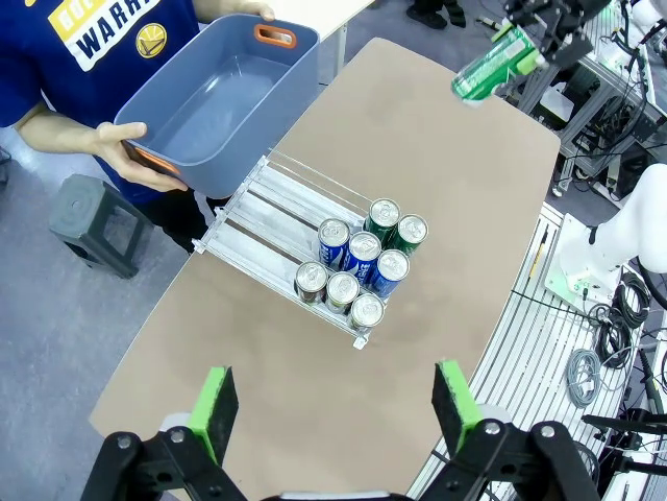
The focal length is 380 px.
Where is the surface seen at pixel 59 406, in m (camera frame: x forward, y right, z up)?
(1.388, -1.381, -0.688)

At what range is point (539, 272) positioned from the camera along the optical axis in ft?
2.429

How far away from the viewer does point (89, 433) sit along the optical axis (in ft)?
4.482

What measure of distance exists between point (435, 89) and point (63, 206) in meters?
1.424

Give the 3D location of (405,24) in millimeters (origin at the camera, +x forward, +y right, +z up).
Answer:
(2112, 433, 1602)

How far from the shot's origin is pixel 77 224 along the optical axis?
120.1cm

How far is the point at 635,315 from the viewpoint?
0.674 meters

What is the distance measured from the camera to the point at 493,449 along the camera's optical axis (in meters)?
0.095

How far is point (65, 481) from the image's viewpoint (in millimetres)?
1266

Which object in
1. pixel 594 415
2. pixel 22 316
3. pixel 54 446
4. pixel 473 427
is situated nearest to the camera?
pixel 473 427

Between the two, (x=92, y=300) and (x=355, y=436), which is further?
(x=92, y=300)

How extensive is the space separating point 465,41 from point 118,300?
2.582m

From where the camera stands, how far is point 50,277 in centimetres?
156.2

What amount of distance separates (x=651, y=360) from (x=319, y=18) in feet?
4.089

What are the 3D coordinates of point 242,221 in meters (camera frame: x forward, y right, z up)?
(0.723, -0.195, 0.088)

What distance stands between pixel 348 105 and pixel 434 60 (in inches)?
62.98

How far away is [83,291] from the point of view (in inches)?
61.52

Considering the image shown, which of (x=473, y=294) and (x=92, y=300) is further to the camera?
(x=92, y=300)

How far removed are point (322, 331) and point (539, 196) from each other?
576 millimetres

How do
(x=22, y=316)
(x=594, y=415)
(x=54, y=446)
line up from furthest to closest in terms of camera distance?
(x=22, y=316)
(x=54, y=446)
(x=594, y=415)

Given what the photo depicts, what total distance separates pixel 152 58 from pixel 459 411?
0.681 m

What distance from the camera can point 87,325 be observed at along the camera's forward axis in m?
1.520

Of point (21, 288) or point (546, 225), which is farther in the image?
point (21, 288)
